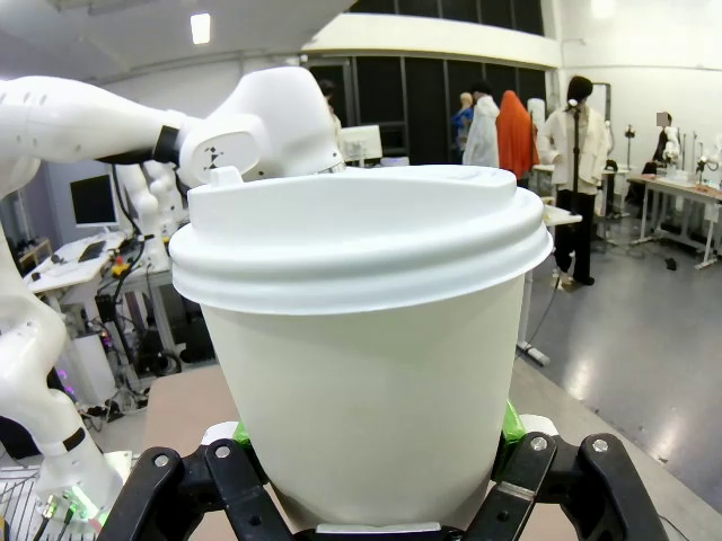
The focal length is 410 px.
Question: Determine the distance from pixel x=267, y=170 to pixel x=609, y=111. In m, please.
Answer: 7.68 meters.

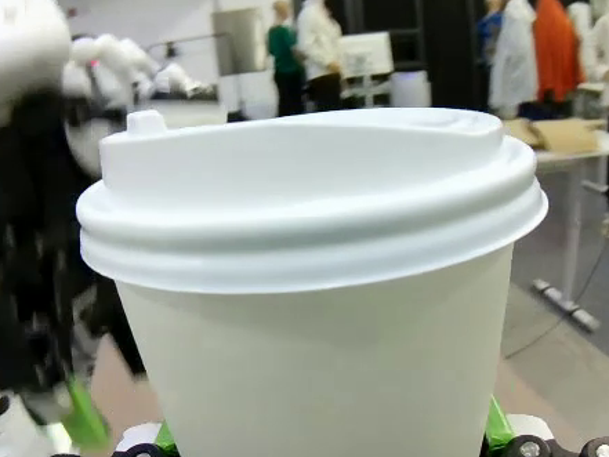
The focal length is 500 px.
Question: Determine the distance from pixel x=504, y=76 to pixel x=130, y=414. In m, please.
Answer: 3.35 meters.

